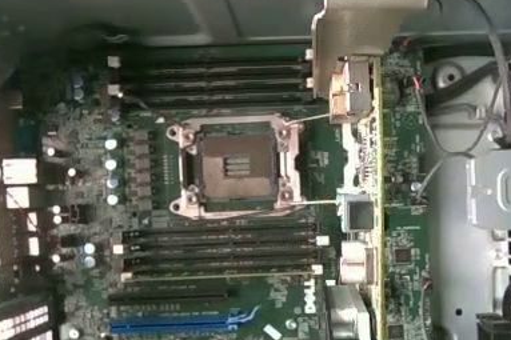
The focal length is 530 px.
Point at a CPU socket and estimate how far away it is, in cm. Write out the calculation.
Pixel: (238, 162)
Endpoints: (179, 169), (294, 165)
Apparent size = sqrt((294 - 179)^2 + (169 - 165)^2) = 115 px
Actual size ≈ 8.5 cm
Distance from the camera = focal length * actual size / apparent size = 530 * 8.5 / 115 = 39.2 cm
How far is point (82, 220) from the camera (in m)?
0.393
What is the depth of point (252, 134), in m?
0.395
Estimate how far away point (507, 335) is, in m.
0.330
